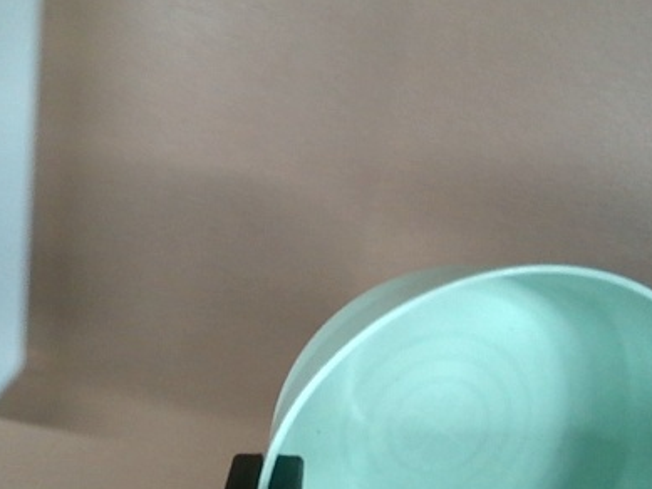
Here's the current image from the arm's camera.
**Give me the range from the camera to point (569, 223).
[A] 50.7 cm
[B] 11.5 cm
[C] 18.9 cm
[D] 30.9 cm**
D

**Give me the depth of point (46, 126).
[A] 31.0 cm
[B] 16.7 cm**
A

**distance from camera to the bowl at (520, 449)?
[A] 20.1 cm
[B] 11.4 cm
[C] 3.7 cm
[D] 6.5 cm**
A

